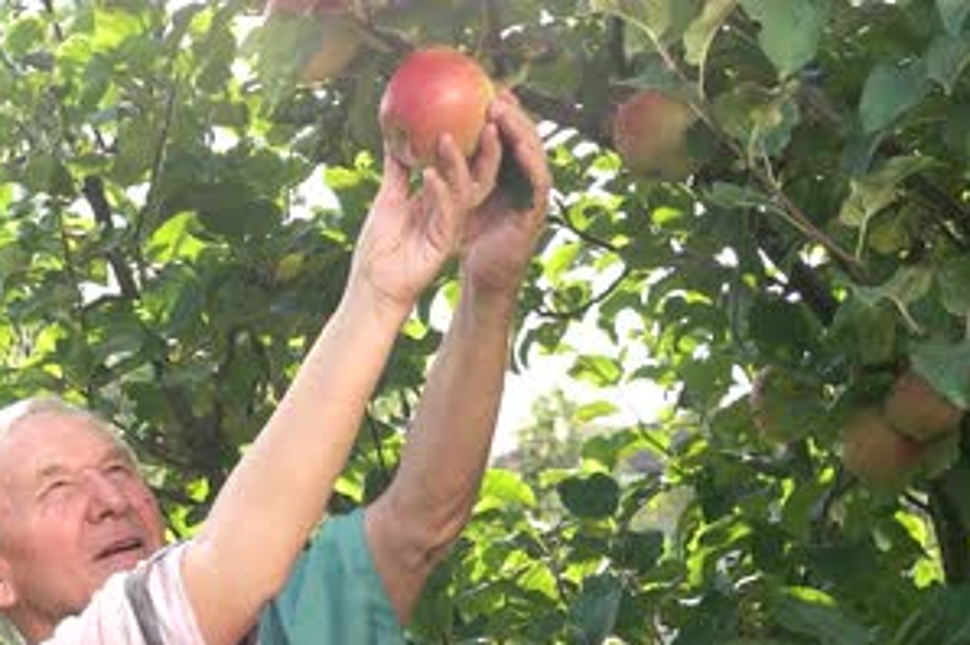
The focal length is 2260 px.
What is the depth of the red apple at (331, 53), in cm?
215.8
